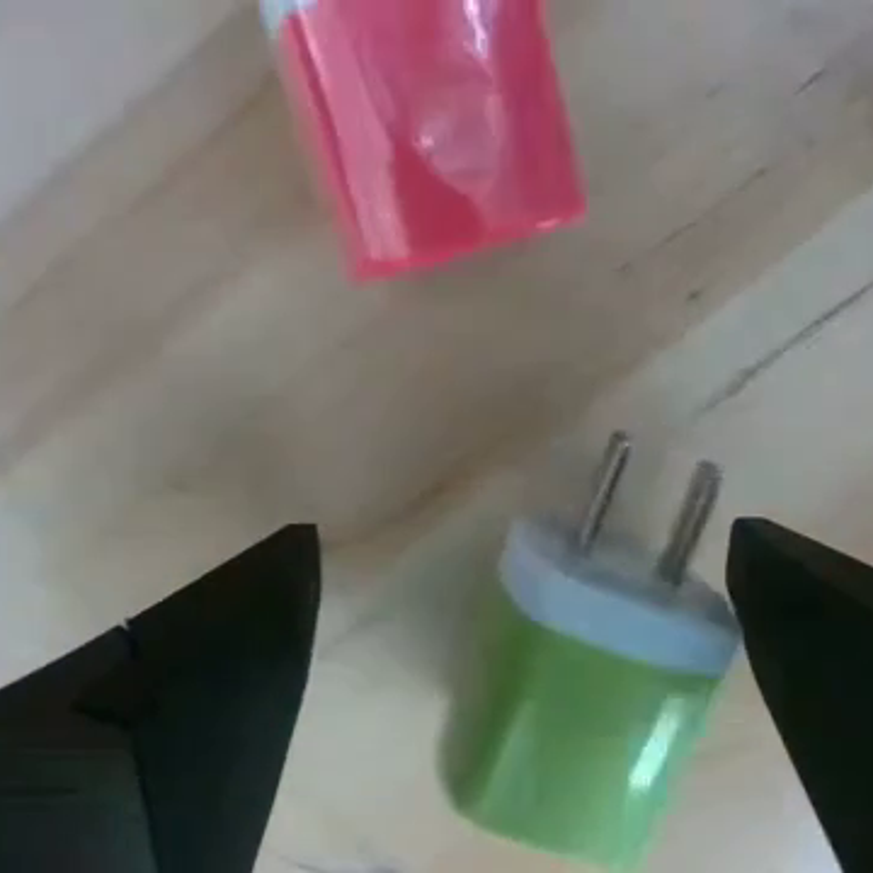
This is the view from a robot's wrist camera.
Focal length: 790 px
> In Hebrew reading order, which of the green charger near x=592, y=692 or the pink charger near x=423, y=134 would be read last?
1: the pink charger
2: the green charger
1
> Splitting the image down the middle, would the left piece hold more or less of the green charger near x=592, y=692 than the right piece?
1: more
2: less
2
